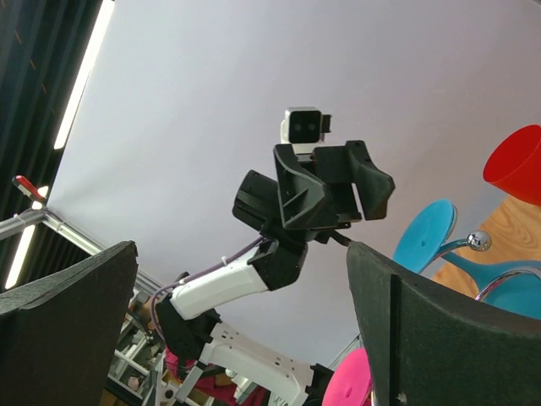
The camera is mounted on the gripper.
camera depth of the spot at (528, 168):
417mm
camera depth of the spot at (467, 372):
67mm
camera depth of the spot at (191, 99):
845mm
